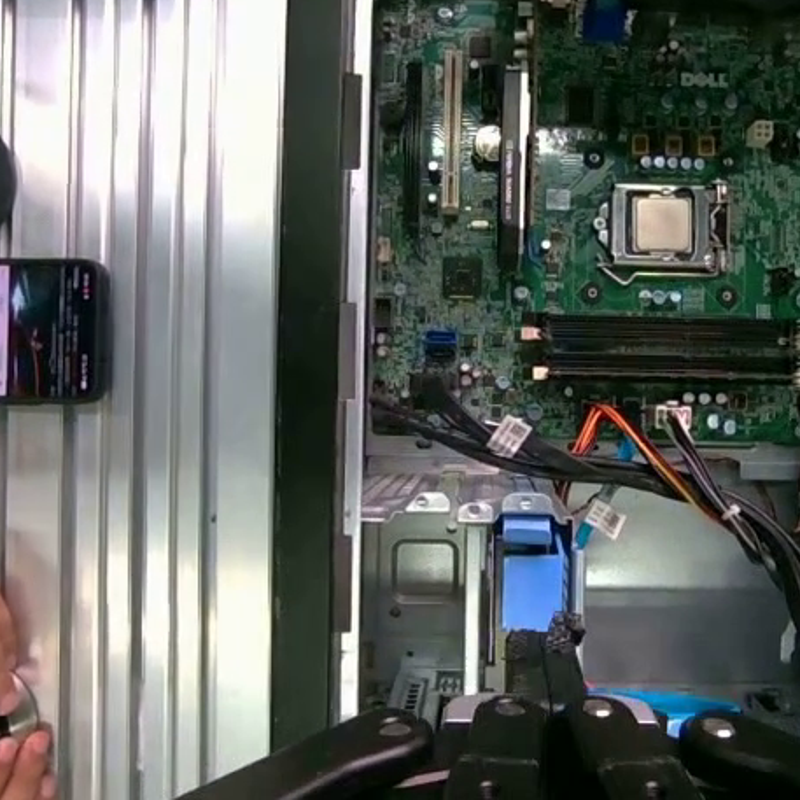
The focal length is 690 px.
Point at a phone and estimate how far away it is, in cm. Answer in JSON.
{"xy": [21, 322], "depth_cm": 37.8}
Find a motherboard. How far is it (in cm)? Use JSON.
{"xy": [597, 182], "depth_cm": 38.3}
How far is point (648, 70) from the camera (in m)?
0.384
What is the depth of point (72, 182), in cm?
39.3
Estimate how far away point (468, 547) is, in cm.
24.0
